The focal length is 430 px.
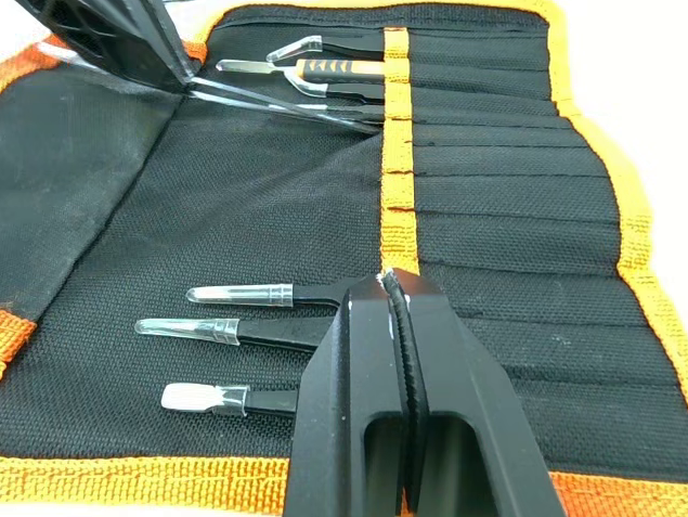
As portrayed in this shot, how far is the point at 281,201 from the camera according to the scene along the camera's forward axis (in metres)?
0.14

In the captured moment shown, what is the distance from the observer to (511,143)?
151mm

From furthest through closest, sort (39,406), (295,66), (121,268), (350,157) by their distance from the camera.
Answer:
1. (295,66)
2. (350,157)
3. (121,268)
4. (39,406)

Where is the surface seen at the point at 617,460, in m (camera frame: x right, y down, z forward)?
(0.058, 0.043, 0.090)

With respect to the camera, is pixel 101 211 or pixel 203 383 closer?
pixel 203 383

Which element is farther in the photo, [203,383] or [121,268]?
[121,268]

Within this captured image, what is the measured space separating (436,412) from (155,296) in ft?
0.29

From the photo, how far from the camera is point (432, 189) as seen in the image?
0.13m

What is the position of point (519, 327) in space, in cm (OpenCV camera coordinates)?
(4.5, 1.8, 10.9)

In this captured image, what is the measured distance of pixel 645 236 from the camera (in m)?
0.12

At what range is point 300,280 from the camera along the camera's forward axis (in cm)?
12.1

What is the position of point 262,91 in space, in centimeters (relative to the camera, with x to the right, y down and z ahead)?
(-3.4, -7.0, 17.8)

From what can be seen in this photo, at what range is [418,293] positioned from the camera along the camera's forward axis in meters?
0.08

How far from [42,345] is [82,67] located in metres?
0.13

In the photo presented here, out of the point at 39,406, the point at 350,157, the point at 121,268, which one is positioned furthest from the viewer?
the point at 350,157

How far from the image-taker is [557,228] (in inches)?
4.81

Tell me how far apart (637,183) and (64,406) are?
174mm

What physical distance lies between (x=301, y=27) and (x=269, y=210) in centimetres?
11.3

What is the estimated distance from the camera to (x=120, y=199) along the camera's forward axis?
145 mm

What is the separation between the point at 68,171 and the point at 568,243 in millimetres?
164

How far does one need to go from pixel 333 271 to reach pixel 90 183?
0.09 m

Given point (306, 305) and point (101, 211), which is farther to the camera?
point (101, 211)

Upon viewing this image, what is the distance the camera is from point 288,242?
0.421 ft
